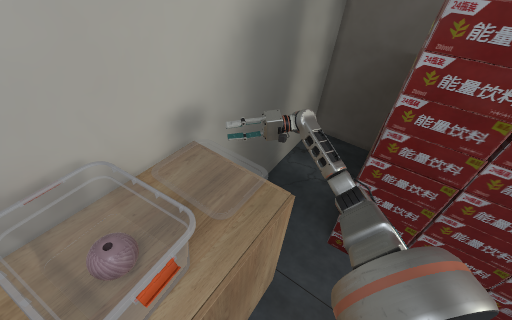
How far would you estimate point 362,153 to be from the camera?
100.33 inches

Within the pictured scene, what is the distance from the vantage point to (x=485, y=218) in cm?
103.3

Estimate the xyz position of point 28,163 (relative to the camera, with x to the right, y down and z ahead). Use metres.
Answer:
(-0.598, 0.009, 0.620)

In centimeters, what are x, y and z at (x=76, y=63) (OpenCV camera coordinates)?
(-46.7, -25.1, 61.4)

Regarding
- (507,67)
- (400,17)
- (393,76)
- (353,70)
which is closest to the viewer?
(507,67)

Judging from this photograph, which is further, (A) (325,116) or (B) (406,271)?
(A) (325,116)

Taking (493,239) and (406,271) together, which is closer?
(406,271)

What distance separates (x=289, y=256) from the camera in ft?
5.29

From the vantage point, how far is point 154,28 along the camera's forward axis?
745 mm

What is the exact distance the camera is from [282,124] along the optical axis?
81.5 centimetres

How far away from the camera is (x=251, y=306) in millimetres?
1169

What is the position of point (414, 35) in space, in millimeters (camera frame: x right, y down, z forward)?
(1256, -987, 1869)

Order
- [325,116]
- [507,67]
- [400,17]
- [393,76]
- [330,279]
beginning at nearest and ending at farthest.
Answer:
[507,67] → [330,279] → [400,17] → [393,76] → [325,116]

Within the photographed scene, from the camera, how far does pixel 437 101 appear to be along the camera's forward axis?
2.963 ft

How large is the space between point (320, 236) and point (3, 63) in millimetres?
1783

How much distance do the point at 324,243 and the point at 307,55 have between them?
1.42 m

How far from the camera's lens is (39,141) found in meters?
0.62

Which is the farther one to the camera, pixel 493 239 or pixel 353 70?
pixel 353 70

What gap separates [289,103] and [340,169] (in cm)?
126.9

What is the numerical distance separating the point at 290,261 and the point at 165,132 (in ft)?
3.86

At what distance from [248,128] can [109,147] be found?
0.88 metres

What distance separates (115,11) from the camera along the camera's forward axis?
637 millimetres

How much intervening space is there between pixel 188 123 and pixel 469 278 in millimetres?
996
